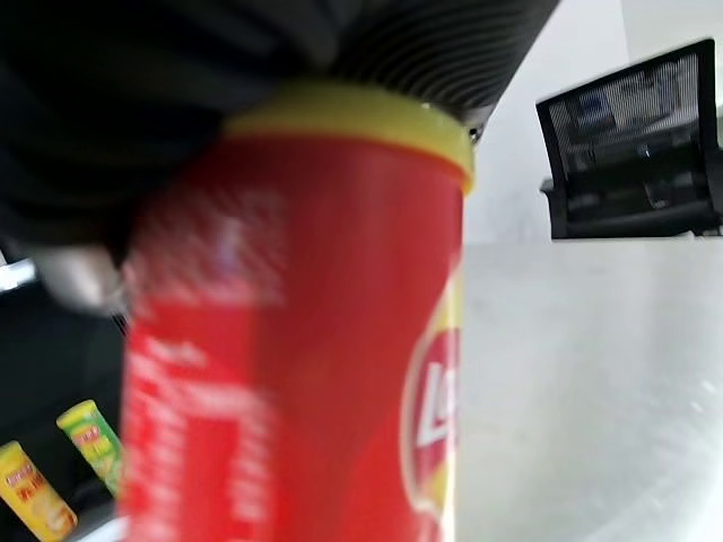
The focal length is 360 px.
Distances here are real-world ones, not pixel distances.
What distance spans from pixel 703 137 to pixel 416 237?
52.04 inches

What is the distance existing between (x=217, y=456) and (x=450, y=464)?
0.050m

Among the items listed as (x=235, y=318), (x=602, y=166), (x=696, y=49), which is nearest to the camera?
(x=235, y=318)

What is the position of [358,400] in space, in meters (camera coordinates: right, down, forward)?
(0.002, 0.020, 0.062)

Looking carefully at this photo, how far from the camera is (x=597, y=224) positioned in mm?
1131

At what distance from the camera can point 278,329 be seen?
0.060 metres

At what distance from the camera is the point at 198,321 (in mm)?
61

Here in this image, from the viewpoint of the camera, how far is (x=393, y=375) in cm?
6.4

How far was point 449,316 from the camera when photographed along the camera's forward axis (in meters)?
0.071

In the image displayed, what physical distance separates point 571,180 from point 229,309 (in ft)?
4.528

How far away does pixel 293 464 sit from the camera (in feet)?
0.198

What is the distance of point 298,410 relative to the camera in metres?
0.060

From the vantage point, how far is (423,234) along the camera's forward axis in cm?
6.6

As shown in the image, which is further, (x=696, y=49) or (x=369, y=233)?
(x=696, y=49)

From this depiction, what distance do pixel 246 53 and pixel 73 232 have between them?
0.146ft

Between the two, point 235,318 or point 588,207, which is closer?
point 235,318

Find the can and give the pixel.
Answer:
[293, 338]

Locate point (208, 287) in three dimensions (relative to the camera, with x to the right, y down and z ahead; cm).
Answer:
(-2.3, 0.0, 6.1)
